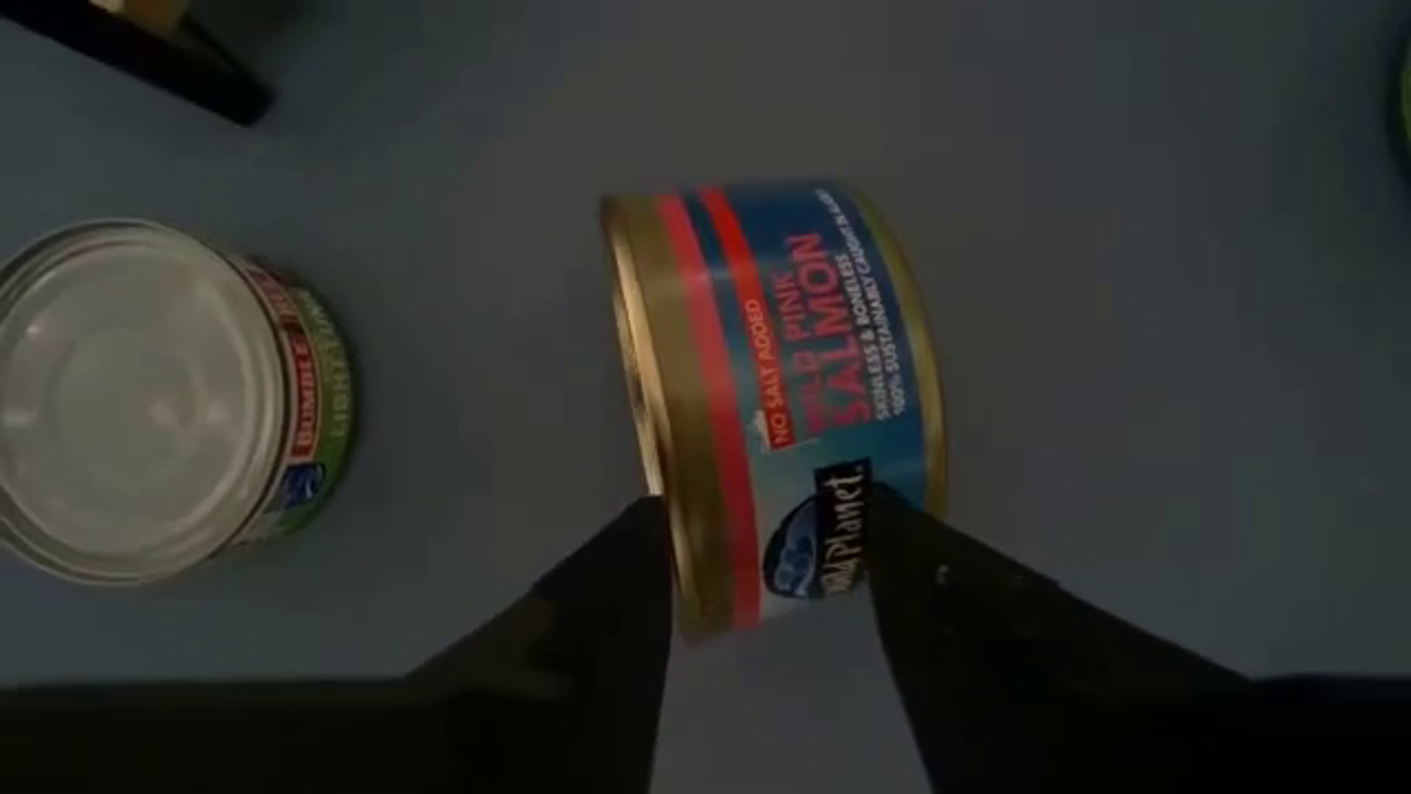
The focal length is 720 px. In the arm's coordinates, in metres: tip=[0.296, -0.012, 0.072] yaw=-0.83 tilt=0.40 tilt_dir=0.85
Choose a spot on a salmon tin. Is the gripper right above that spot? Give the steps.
Salmon tin: pixel (772, 320)
Going straight down, the gripper lands at: (776, 528)
Error right in the image: about -0.001 m
Error up in the image: about 0.030 m
Image right, in the arm's axes = (cos(yaw), sin(yaw)) = (cos(-0.83), sin(-0.83)) = (0.675, -0.738)
Image up, in the arm's axes = (-sin(yaw), cos(yaw)) = (0.738, 0.675)
Move = error right * image right + error up * image up = -0.001 * (0.675, -0.738) + 0.030 * (0.738, 0.675) = (0.021, 0.021) m
Target = tip + move = (0.296, -0.012) + (0.021, 0.021) = (0.317, 0.009) m
Distance to move = sqrt(0.021^2 + 0.021^2) = 0.030 m
Lined up (within 0.02 m)? 0.030 >= 0.02, so no
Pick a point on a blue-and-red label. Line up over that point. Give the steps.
Blue-and-red label: pixel (785, 272)
Going straight down, the gripper lands at: (776, 528)
Error right in the image: about 0.001 m
Error up in the image: about 0.038 m
Image right, in the arm's axes = (cos(yaw), sin(yaw)) = (cos(-0.83), sin(-0.83)) = (0.675, -0.738)
Image up, in the arm's axes = (-sin(yaw), cos(yaw)) = (0.738, 0.675)
Move = error right * image right + error up * image up = 0.001 * (0.675, -0.738) + 0.038 * (0.738, 0.675) = (0.029, 0.025) m
Target = tip + move = (0.296, -0.012) + (0.029, 0.025) = (0.325, 0.013) m
Distance to move = sqrt(0.029^2 + 0.025^2) = 0.038 m
Lined up already (within 0.02 m)? 0.038 >= 0.02, so no
